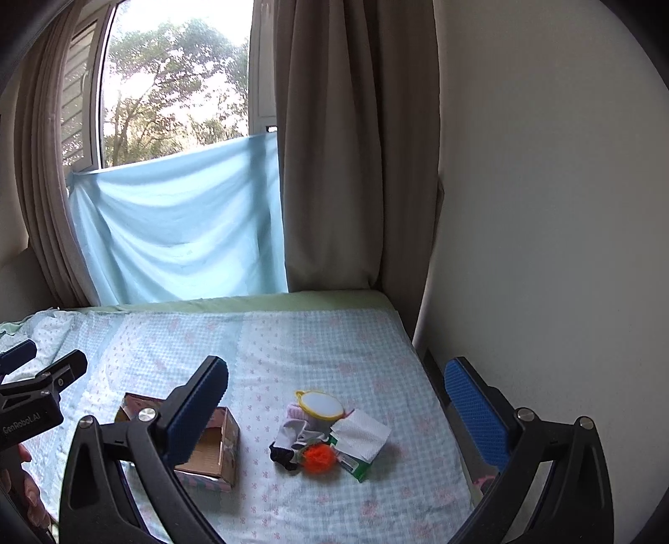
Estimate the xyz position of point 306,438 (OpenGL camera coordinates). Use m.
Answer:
(-0.062, -0.335, -0.496)

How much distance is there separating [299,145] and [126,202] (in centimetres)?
91.8

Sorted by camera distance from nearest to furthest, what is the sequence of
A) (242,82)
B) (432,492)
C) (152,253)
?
(432,492) < (242,82) < (152,253)

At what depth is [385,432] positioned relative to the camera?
485 mm

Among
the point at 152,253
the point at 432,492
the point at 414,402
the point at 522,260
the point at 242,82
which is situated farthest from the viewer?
the point at 152,253

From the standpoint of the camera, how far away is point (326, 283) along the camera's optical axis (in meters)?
1.040

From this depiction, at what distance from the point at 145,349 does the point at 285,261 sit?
65.1 centimetres

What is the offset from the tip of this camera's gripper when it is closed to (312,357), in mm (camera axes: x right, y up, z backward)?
(-66, -172, -611)

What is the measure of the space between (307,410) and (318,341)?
0.291m

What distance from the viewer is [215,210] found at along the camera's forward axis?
1.017 m

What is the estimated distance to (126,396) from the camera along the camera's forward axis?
45.8 centimetres

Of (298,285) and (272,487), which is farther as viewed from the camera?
(298,285)

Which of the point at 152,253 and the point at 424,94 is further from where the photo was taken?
the point at 152,253

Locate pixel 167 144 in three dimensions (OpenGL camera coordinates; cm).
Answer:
(-75.9, 64.5, -84.9)

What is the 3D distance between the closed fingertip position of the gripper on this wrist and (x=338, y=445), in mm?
453

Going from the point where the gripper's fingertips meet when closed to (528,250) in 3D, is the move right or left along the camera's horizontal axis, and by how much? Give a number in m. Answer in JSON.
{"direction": "right", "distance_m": 0.437}

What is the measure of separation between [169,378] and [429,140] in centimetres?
113.4

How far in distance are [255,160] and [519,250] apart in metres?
0.986

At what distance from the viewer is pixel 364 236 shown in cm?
90.1

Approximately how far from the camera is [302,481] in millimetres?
433

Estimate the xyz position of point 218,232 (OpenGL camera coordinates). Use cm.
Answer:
(-53.2, 24.5, -107.1)

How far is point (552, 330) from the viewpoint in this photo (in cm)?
38.9

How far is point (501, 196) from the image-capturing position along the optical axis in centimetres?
51.3

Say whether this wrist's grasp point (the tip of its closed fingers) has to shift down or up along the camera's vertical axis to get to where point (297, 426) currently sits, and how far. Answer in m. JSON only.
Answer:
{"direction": "down", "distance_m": 0.284}

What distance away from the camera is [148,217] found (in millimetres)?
961

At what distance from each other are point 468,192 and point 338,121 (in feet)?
1.459

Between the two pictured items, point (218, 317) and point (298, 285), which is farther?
point (298, 285)
